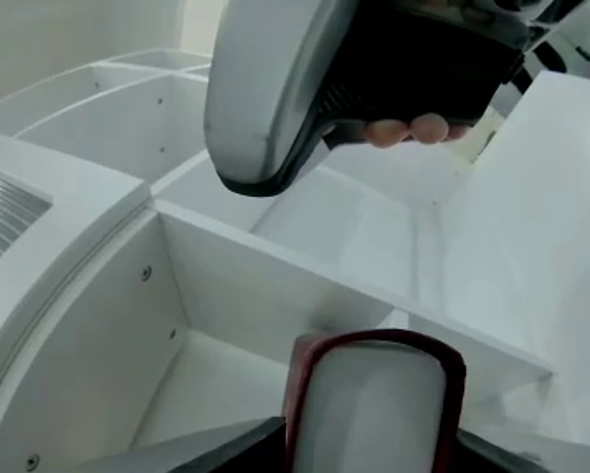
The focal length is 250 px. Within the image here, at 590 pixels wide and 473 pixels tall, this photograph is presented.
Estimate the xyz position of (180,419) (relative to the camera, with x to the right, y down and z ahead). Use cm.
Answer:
(-16.7, 23.4, 27.6)

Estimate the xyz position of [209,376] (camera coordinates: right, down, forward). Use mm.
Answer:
(-133, 196, 327)

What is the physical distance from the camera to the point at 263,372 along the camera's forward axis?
0.343 metres

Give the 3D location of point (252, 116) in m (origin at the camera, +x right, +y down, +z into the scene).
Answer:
(-0.012, -0.031, 0.066)

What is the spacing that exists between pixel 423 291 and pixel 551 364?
36.2cm

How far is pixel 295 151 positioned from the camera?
0.078 m

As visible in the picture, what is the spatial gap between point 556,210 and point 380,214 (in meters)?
0.502

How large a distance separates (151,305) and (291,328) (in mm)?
156

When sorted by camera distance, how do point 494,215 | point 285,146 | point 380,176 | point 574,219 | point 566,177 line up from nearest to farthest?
point 285,146 → point 574,219 → point 566,177 → point 494,215 → point 380,176

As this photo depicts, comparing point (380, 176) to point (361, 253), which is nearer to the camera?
point (361, 253)

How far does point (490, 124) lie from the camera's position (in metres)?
0.985

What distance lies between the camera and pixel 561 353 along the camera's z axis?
179 millimetres

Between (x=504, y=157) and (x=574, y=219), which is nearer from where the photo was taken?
(x=574, y=219)

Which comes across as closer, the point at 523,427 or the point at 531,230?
the point at 523,427

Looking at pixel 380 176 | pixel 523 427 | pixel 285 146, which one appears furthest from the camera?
pixel 380 176

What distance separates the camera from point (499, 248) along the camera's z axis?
40.4 centimetres

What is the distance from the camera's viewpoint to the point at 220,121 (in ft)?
0.226

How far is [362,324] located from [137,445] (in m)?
0.332

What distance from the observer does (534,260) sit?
300 millimetres

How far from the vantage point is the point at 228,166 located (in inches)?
3.01

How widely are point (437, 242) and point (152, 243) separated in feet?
2.411

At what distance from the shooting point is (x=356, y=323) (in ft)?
0.750

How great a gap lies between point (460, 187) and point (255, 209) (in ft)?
2.107
